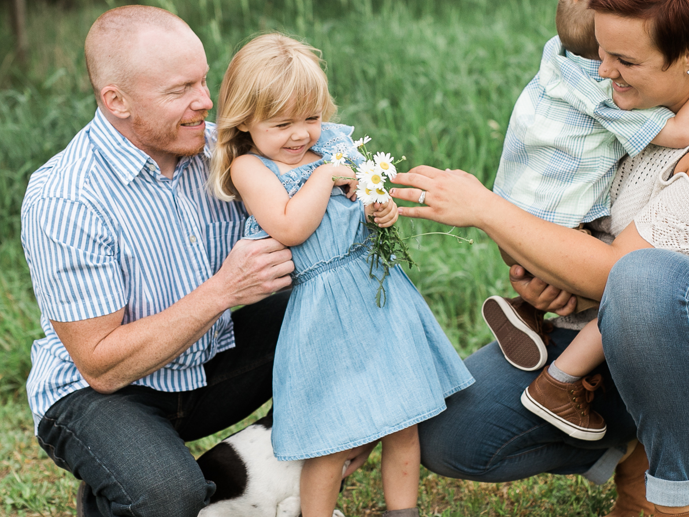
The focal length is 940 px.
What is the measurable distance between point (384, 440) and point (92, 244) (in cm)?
96

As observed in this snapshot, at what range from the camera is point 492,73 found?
18.0ft

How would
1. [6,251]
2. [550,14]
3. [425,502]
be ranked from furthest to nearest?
[550,14] > [6,251] > [425,502]

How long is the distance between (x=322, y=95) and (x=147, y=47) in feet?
1.65

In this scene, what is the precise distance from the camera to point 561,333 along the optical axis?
2.74 m

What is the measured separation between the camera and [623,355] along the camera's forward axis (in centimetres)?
220

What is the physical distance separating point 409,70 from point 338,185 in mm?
3212

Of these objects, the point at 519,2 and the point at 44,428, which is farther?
the point at 519,2

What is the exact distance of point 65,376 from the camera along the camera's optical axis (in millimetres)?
2714

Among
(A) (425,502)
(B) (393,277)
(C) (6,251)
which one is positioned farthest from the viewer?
(C) (6,251)

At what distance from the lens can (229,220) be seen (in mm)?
2862

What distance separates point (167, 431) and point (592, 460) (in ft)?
4.12

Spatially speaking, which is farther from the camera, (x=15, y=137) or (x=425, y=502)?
(x=15, y=137)

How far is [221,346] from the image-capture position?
2951 mm

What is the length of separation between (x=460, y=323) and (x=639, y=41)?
2.28m

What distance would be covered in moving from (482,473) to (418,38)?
13.0ft

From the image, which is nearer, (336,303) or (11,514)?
(336,303)

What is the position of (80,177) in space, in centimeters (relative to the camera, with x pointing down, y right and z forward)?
(-22, -71, 258)

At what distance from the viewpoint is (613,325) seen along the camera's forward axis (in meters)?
2.21

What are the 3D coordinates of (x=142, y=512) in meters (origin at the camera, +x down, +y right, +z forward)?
(0.67, -0.53, 2.53)

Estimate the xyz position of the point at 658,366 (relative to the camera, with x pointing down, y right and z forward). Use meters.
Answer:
(0.26, 0.74, 2.17)

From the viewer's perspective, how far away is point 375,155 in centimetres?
249

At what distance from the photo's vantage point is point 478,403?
267 cm
